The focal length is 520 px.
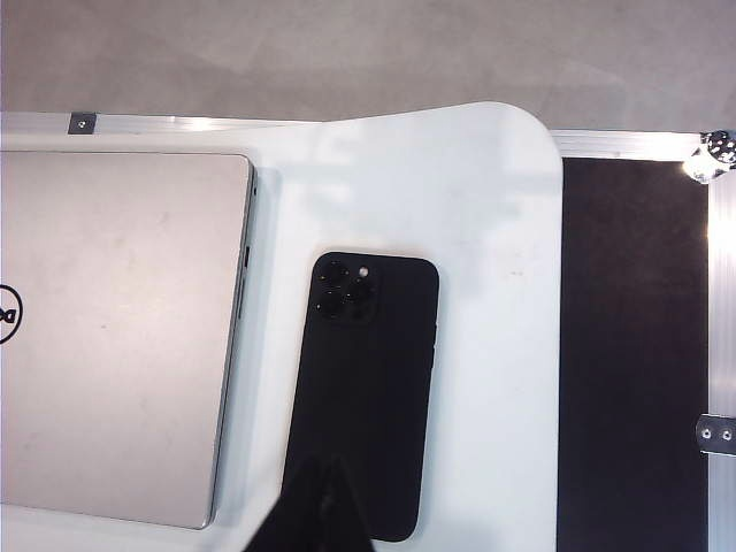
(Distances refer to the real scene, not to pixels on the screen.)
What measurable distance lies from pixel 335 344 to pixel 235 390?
0.073m

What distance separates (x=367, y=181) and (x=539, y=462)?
7.85 inches

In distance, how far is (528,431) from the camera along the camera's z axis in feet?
0.984

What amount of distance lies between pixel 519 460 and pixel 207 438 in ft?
0.591

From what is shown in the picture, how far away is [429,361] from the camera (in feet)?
1.005

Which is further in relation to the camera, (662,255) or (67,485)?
(662,255)

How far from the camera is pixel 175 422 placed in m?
0.312

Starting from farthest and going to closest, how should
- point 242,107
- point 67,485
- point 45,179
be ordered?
point 242,107 → point 45,179 → point 67,485

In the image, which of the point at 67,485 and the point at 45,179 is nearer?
the point at 67,485

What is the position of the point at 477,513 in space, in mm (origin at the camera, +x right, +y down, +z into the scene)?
(58, 135, 295)

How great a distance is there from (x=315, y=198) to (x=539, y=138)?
5.84 inches

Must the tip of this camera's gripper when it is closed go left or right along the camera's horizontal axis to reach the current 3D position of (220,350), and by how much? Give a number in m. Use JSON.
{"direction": "left", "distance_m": 0.084}

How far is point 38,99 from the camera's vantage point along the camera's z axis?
1.229 m

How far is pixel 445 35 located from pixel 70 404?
102.9cm

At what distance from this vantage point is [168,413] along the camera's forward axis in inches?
12.33

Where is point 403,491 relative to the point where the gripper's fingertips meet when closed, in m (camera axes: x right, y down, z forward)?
(0.025, 0.085, 0.198)

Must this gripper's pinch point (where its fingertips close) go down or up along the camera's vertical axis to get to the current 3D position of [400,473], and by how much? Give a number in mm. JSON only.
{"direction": "down", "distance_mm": 75}

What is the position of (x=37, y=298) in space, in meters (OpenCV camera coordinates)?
(-0.218, 0.016, 0.340)

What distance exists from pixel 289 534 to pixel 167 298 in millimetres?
277

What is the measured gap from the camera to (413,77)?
1096 millimetres

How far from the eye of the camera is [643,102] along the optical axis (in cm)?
101.2

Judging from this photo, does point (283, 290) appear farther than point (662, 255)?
No

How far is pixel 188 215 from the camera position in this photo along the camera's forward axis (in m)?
0.336

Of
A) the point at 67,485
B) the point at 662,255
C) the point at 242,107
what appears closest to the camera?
the point at 67,485

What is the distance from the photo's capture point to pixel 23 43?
1.269m

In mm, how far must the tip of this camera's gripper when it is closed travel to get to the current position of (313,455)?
215

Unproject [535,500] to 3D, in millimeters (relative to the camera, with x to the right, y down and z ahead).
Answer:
(89, 126, 292)
